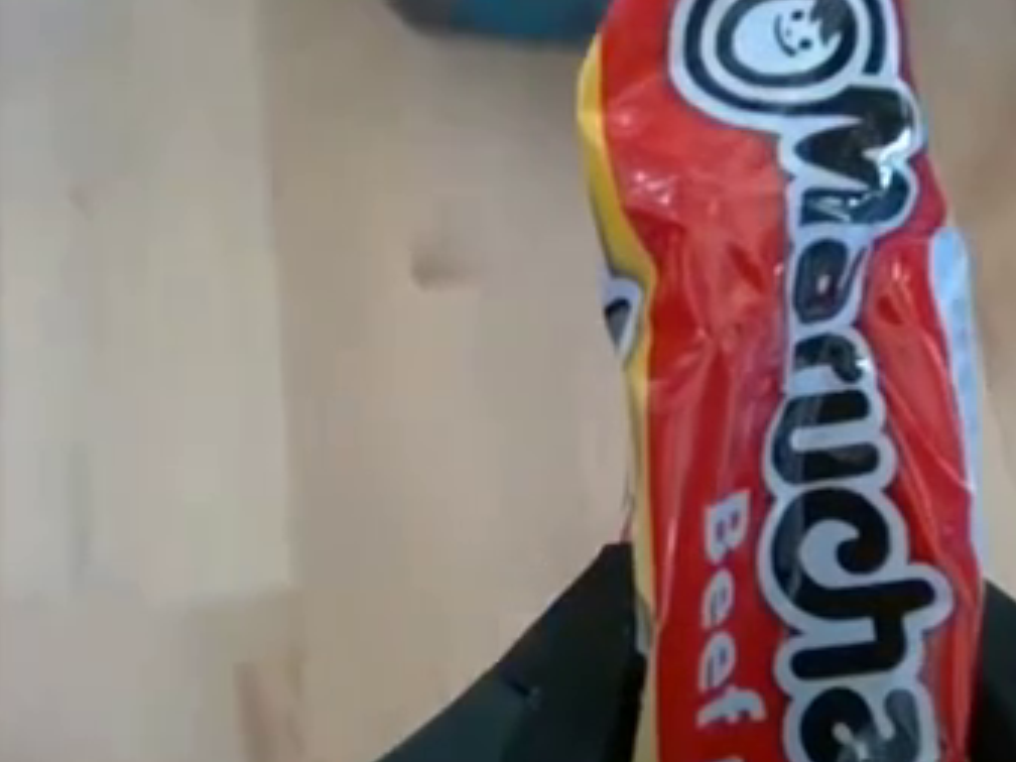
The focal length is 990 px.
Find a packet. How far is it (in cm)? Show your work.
Position in the image: (781, 240)
Edge pixels: (632, 439), (970, 424)
Size in pixels = √((970 − 632)² + (439 − 424)²) = 338 px
True size ≈ 2.5 cm
Depth = focal length × true size / size in pixels = 990 × 2.5 / 338 = 7.3 cm
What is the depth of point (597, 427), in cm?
32.1
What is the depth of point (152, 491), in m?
0.311
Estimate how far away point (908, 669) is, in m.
0.067
